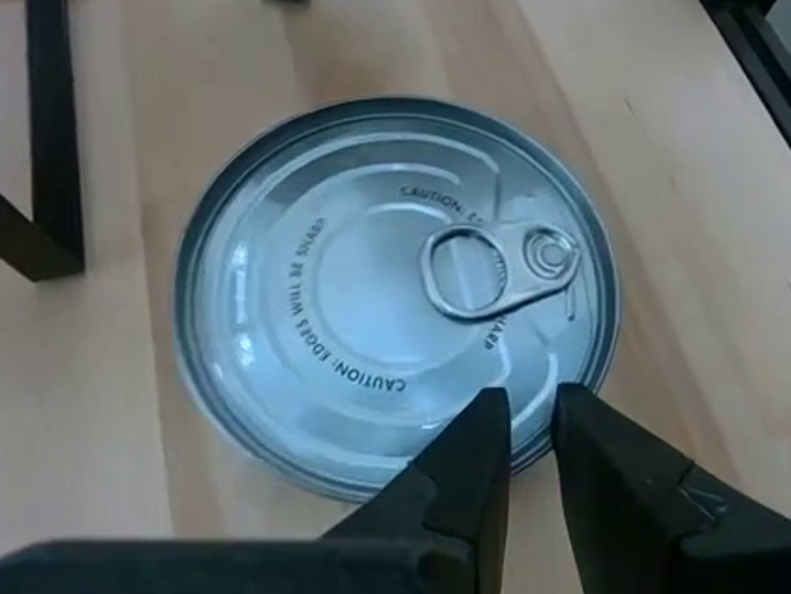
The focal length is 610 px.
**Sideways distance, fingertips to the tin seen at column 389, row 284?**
Left by 0.027m.

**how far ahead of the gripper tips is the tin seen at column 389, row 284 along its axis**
Around 0.015m.

